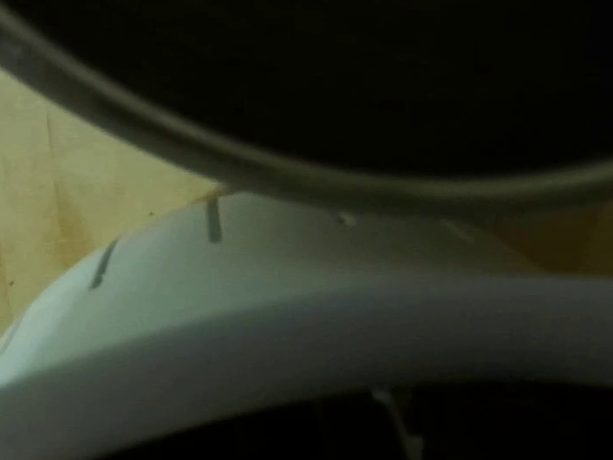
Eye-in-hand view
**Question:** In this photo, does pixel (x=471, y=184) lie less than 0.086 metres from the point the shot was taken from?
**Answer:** No

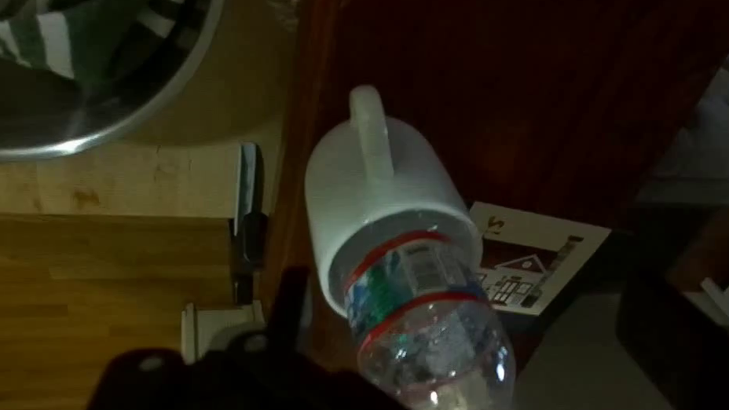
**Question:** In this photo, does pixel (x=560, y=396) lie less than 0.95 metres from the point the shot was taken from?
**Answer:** No

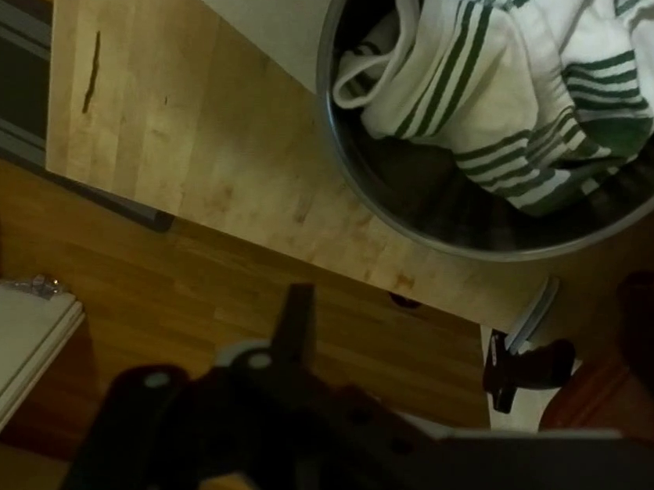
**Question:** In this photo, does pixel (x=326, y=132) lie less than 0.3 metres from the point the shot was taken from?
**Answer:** No

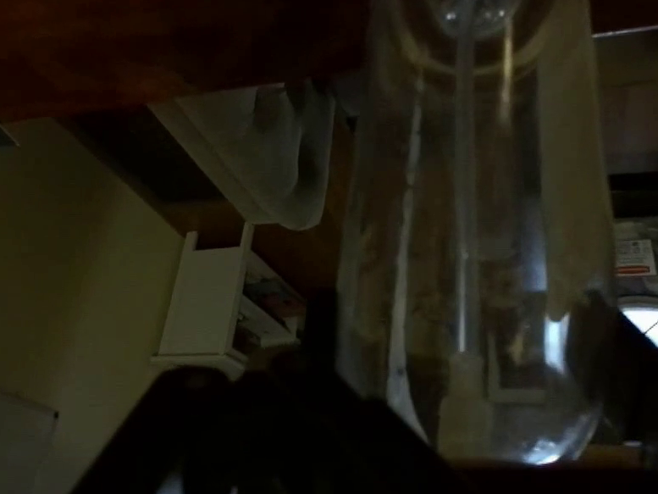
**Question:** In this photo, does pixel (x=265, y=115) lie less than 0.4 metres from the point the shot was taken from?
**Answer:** No

